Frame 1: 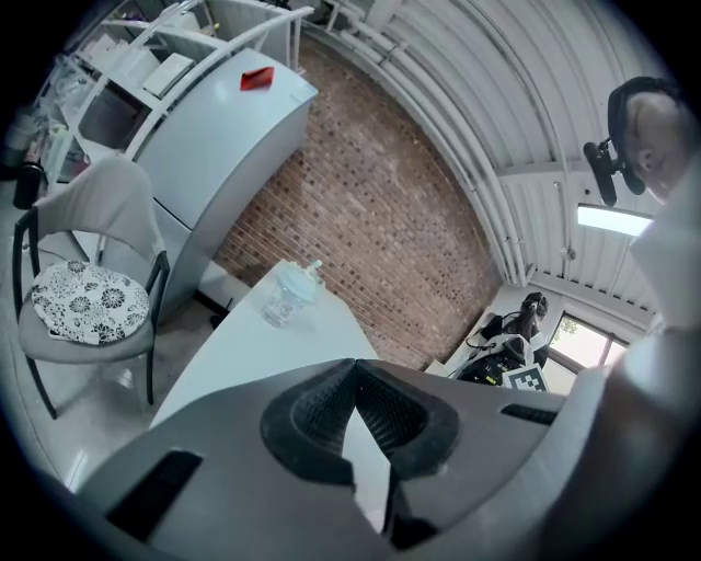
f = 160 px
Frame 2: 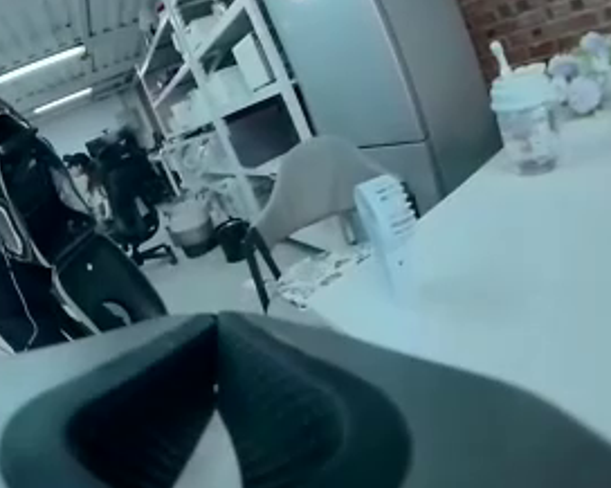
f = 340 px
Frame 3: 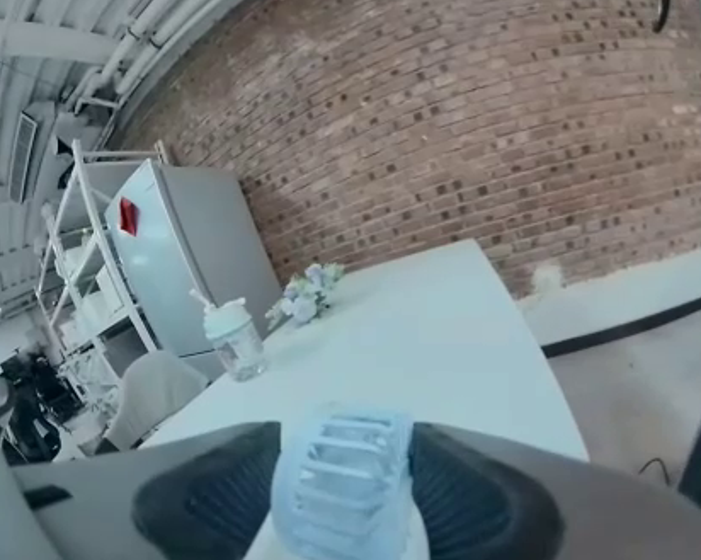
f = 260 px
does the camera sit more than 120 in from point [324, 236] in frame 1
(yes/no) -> no
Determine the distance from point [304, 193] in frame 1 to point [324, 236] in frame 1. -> approx. 14.8 in
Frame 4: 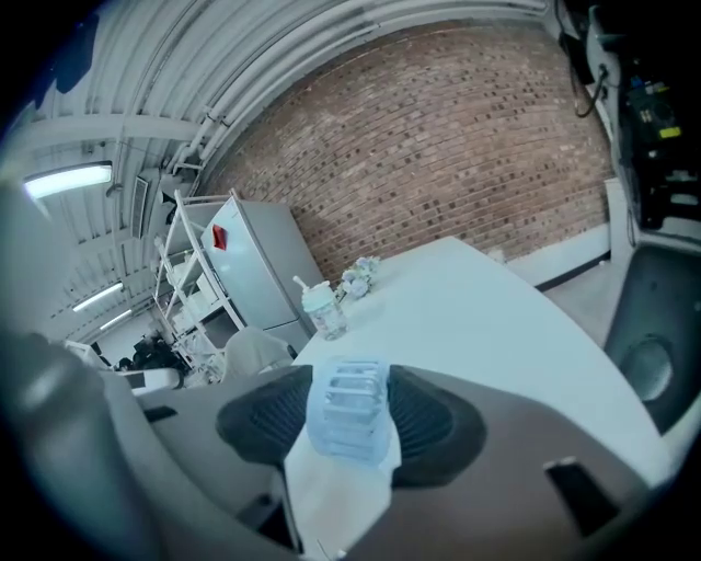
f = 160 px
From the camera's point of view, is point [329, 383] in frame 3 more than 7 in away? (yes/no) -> yes
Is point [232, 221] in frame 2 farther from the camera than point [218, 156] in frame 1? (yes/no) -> yes
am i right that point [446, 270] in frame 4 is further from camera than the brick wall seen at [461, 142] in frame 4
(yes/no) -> no
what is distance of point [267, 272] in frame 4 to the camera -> approx. 36.2 in
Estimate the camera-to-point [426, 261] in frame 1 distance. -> approx. 68.0 in
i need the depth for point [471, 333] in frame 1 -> approx. 87.3 in
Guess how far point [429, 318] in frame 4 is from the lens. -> approx. 14.2 in
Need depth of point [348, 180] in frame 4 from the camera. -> approx. 45.8 in
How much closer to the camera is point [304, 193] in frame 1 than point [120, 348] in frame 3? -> 13.8 in
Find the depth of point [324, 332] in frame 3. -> approx. 23.5 in
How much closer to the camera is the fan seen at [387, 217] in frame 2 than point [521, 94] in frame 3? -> 21.9 in
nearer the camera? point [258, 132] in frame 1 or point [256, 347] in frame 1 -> point [256, 347] in frame 1
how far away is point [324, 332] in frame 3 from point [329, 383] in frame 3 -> approx. 8.7 in
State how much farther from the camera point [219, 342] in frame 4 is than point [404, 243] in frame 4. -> approx. 12.9 in
